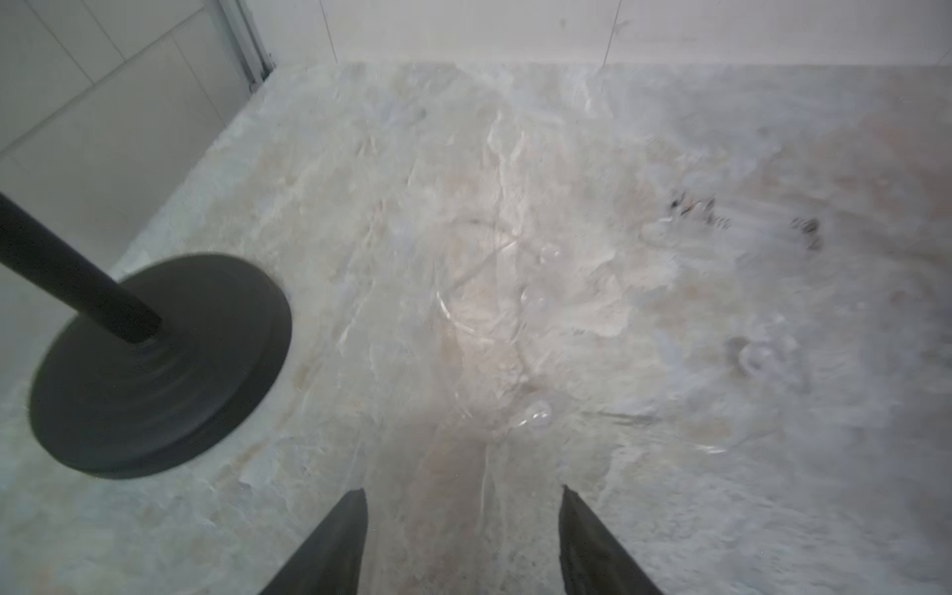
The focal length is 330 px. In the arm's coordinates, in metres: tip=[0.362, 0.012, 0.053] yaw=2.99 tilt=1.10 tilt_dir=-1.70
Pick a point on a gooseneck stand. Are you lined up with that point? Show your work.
Gooseneck stand: at (153, 365)
Going straight down, the gripper lands at: (466, 520)
Offset right in the image ≈ -0.151 m
Offset up in the image ≈ 0.060 m
Image right, in the arm's axes = (cos(yaw), sin(yaw)) = (cos(2.99), sin(2.99)) = (-0.989, 0.151)
Image up, in the arm's axes = (-sin(yaw), cos(yaw)) = (-0.151, -0.989)
Move = offset right × image right + offset up × image up = -0.151 × (-0.989, 0.151) + 0.060 × (-0.151, -0.989) = (0.140, -0.082) m
New position = tip + move = (0.362, 0.012) + (0.140, -0.082) = (0.502, -0.070) m
Distance to move = √(0.140² + (-0.082)²) = 0.162 m
Lined up (within 0.02 m)? 0.162 ≥ 0.02, so no
